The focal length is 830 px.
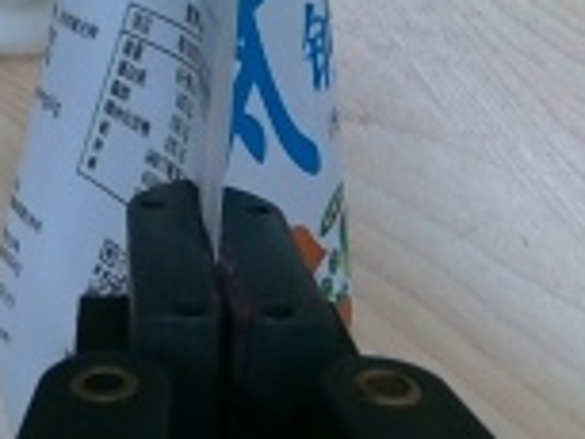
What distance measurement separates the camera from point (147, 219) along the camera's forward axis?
10.1 cm

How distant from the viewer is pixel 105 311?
0.305ft

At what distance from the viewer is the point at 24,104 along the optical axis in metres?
0.23

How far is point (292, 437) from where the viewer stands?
8.1 cm

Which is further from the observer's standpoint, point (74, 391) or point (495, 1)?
point (495, 1)

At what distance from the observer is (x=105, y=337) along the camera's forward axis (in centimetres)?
9.0

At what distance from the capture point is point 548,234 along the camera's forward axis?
0.836ft

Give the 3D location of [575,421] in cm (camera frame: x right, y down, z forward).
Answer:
(7.8, 5.8, 25.5)

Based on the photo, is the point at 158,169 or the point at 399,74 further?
the point at 399,74

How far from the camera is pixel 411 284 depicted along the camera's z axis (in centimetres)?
24.7

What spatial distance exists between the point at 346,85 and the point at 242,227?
14.9cm

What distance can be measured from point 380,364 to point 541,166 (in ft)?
0.62

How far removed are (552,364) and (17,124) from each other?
16.7 centimetres

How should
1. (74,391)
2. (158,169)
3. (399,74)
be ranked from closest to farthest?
1. (74,391)
2. (158,169)
3. (399,74)

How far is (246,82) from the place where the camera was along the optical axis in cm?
12.3

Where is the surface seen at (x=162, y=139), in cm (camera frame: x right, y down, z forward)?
(-2.1, -1.3, 12.9)

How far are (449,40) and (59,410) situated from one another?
205mm

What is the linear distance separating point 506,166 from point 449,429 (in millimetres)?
190

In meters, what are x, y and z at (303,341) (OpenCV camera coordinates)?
(0.001, 0.012, 0.080)

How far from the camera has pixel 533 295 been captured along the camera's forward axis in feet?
0.83

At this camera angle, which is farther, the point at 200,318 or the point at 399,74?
the point at 399,74

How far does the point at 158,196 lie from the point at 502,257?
15.9 centimetres

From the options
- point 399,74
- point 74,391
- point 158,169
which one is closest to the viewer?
point 74,391
